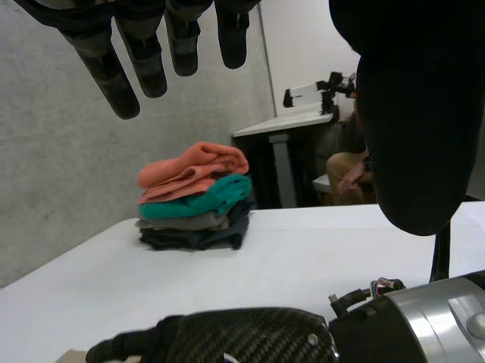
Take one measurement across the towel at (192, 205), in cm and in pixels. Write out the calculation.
Real size ≈ 23.4 cm
Edges: (152, 219), (251, 186)
Size in the image = sqrt((251 - 152)^2 + (219 - 186)^2) = 104 px
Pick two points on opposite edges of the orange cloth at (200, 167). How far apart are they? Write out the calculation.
Real size ≈ 22.9 cm
Edges: (144, 193), (239, 150)
Size in the image = sqrt((239 - 144)^2 + (193 - 150)^2) = 104 px
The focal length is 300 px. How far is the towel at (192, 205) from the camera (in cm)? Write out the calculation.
Distance from the camera = focal length * real size / size in the image = 300 * 23.4 / 104 = 67.5 cm
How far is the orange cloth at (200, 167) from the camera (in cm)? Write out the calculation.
Distance from the camera = focal length * real size / size in the image = 300 * 22.9 / 104 = 66.1 cm
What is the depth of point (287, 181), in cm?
175.5
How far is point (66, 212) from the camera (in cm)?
77.6
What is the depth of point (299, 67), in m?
2.50
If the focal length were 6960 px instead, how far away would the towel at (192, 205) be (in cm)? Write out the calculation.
Distance from the camera = focal length * real size / size in the image = 6960 * 23.4 / 104 = 1566.0 cm
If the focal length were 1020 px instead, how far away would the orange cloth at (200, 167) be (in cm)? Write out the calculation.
Distance from the camera = focal length * real size / size in the image = 1020 * 22.9 / 104 = 224.6 cm
